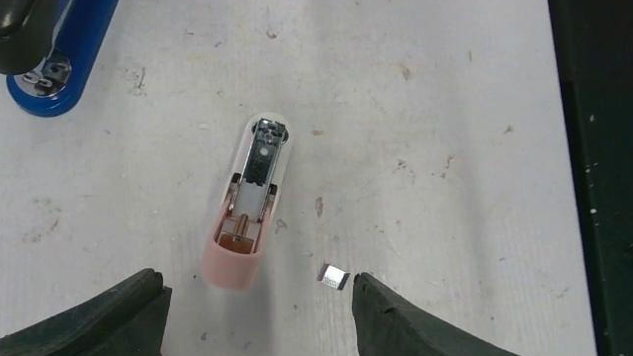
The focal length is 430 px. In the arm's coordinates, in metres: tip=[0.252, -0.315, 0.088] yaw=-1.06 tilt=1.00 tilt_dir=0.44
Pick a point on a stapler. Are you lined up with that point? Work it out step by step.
Stapler: at (37, 28)
Spot straight below the gripper: (254, 279)
Gap right in the picture ≈ -0.092 m
Gap up in the picture ≈ 0.103 m
Picture right, in the arm's axes = (cos(yaw), sin(yaw)) = (cos(-1.06), sin(-1.06)) = (0.489, -0.872)
Picture up, in the arm's axes = (-sin(yaw), cos(yaw)) = (0.872, 0.489)
Move = gap right · picture right + gap up · picture up = -0.092 · (0.489, -0.872) + 0.103 · (0.872, 0.489) = (0.045, 0.131) m
Target = tip + move = (0.252, -0.315) + (0.045, 0.131) = (0.297, -0.184) m
Length of the move = √(0.045² + 0.131²) = 0.139 m
Lined up (within 0.02 m)? 0.139 ≥ 0.02, so no
